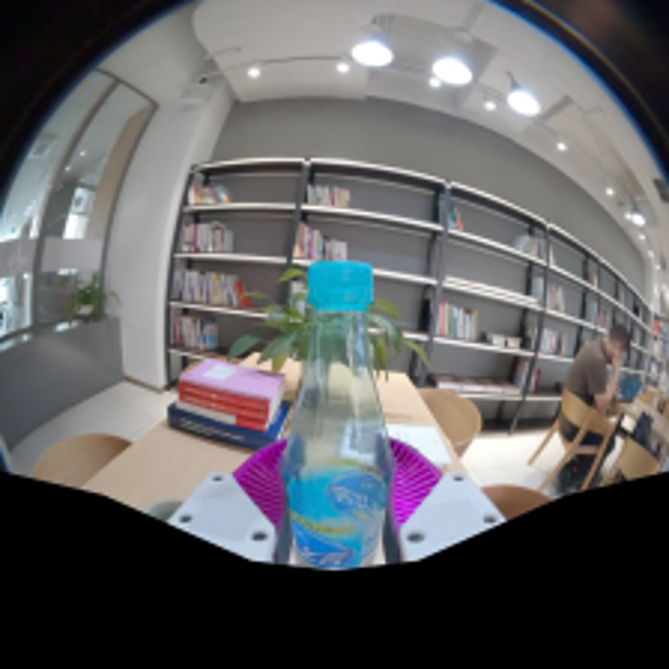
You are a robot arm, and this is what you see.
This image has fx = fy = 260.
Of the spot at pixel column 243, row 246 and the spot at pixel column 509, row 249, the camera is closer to the spot at pixel column 509, row 249.
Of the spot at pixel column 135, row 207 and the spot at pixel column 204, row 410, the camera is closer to the spot at pixel column 204, row 410.
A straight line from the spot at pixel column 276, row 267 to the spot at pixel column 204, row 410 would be 1.81 meters long.
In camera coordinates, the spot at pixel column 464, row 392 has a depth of 1.88 meters.
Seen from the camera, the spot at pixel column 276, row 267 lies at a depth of 2.11 meters.
